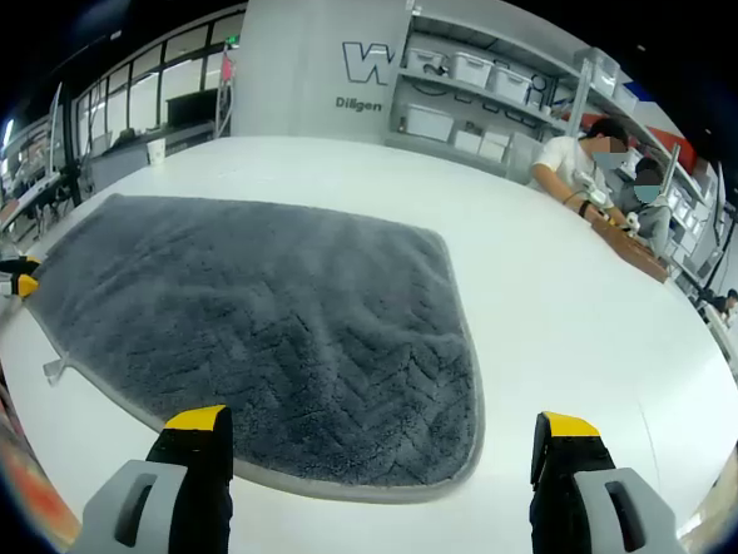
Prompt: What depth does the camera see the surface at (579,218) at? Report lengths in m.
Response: I'd estimate 0.825m.

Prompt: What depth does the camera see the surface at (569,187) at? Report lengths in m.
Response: I'd estimate 0.933m.

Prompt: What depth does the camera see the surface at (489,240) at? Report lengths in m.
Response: I'd estimate 0.405m.

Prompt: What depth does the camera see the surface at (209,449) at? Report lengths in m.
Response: I'd estimate 0.063m.

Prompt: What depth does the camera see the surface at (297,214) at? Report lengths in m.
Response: I'd estimate 0.352m.

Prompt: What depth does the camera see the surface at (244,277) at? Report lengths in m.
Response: I'd estimate 0.238m.

